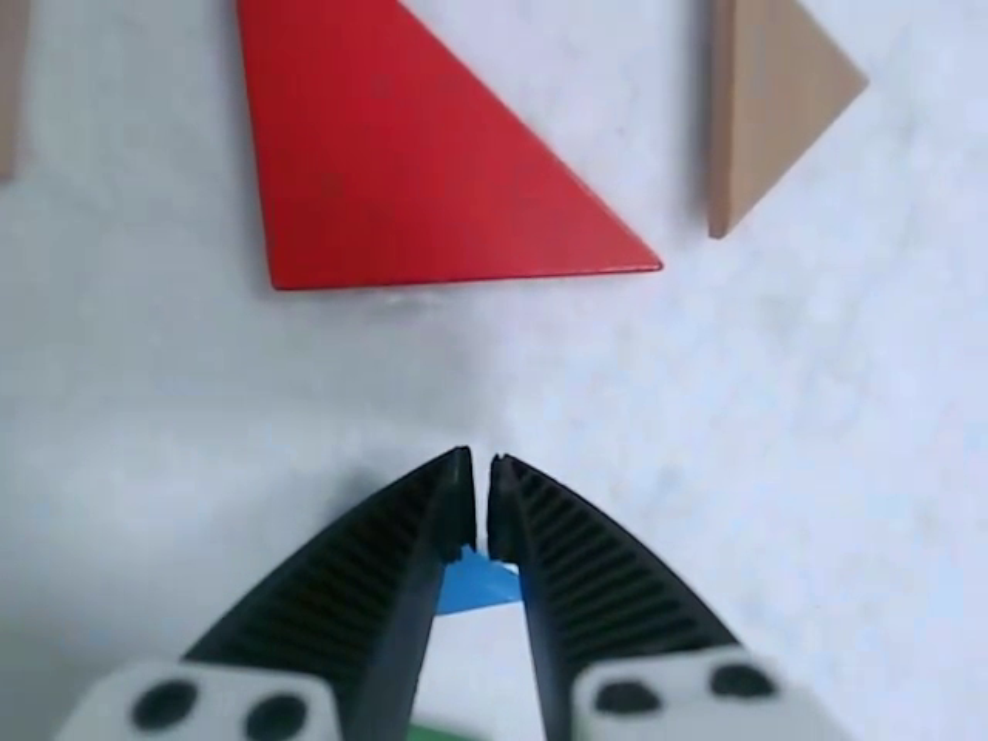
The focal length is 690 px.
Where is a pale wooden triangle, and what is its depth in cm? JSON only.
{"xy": [771, 107], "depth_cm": 11.2}
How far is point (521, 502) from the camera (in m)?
0.111
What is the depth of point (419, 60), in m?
0.108
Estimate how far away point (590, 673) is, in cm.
7.6
